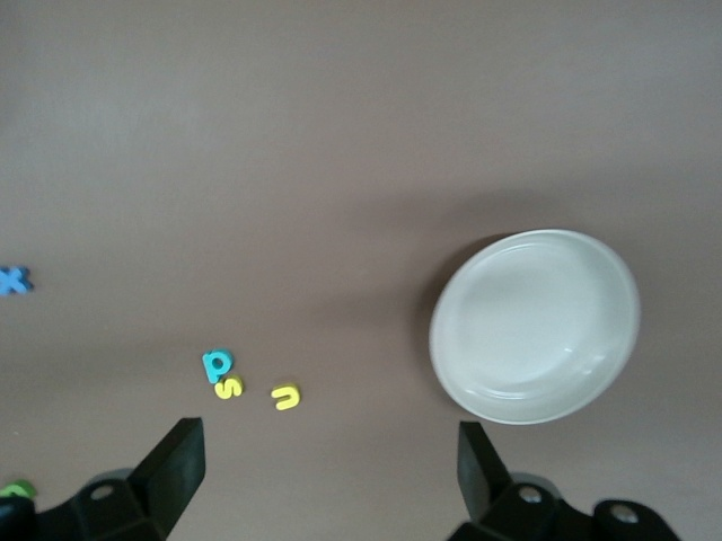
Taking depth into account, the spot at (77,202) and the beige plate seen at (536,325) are 0.43 meters apart.
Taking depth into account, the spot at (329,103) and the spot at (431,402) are 0.30 meters apart.
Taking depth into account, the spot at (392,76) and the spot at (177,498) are 0.34 meters apart.
